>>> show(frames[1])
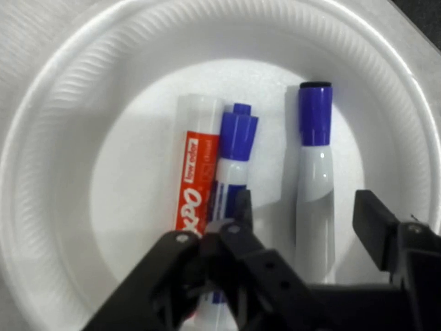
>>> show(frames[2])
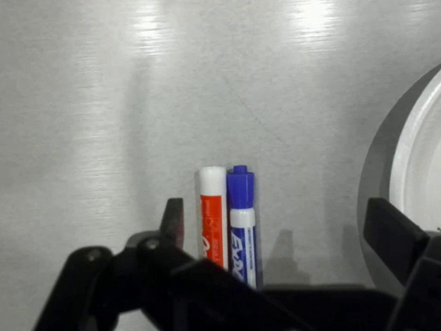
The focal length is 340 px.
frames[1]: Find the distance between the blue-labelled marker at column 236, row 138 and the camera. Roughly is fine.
17 centimetres
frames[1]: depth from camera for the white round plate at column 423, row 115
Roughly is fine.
17 centimetres
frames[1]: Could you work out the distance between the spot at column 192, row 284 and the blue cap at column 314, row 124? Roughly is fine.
10 centimetres
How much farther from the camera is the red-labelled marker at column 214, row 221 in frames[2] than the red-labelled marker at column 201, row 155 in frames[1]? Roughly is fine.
5 centimetres
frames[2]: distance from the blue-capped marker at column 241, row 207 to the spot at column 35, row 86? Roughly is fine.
16 centimetres
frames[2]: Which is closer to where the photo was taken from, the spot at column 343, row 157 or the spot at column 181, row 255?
the spot at column 181, row 255
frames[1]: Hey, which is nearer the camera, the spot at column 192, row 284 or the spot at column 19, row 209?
the spot at column 192, row 284
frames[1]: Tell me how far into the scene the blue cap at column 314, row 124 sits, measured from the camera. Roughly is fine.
17 centimetres
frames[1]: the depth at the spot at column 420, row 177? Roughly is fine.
17 centimetres
